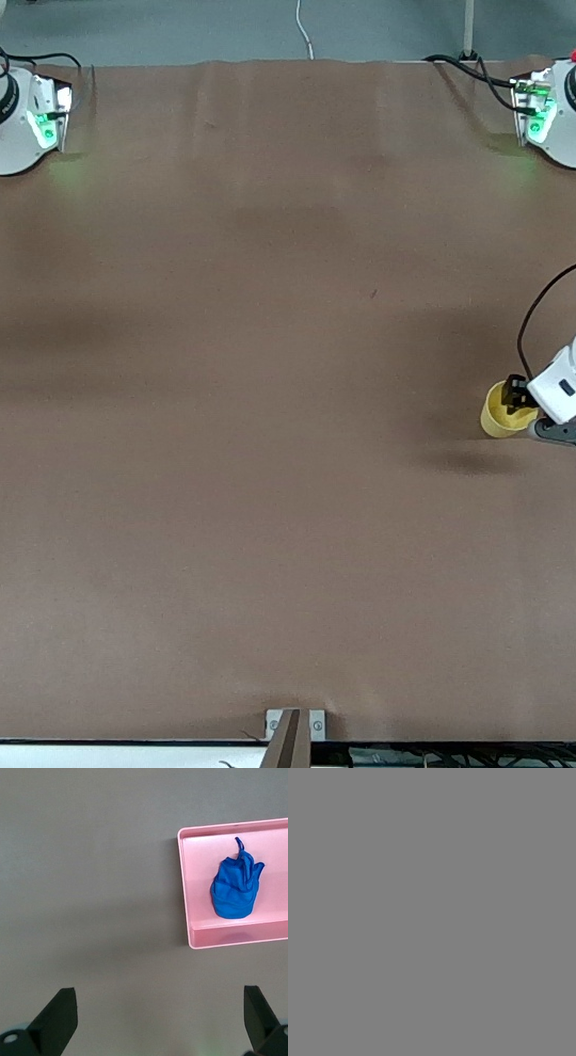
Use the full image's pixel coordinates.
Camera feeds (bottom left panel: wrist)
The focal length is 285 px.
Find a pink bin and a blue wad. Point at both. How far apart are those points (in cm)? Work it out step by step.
Pink bin: at (262, 935), depth ≈ 59.9 cm
Blue wad: at (236, 887), depth ≈ 62.6 cm
Gap across the image ≈ 11.2 cm
Depth gap = 62.6 - 59.9 = 2.7 cm
Straight-line distance = √(gap across the image² + depth gap²) = √(11.2² + 2.7²) = 11.5 cm
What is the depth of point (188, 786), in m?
0.619
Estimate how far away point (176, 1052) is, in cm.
70.6
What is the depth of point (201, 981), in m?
0.681
